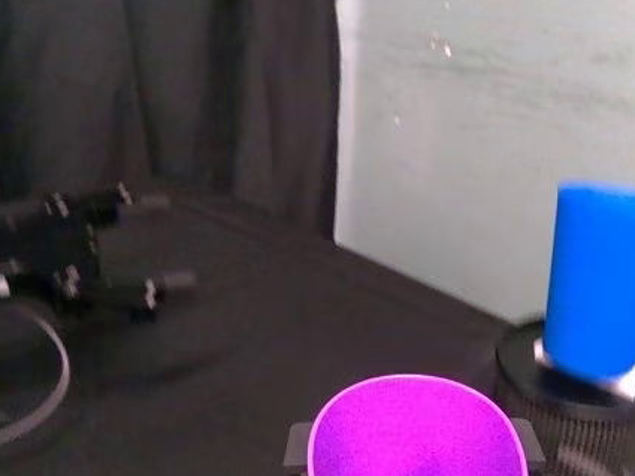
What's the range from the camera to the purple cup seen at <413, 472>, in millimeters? 164
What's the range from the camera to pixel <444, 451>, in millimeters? 160
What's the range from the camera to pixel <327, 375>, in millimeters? 435
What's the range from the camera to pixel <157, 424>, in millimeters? 387
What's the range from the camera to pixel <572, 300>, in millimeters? 257
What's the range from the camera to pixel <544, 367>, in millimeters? 278
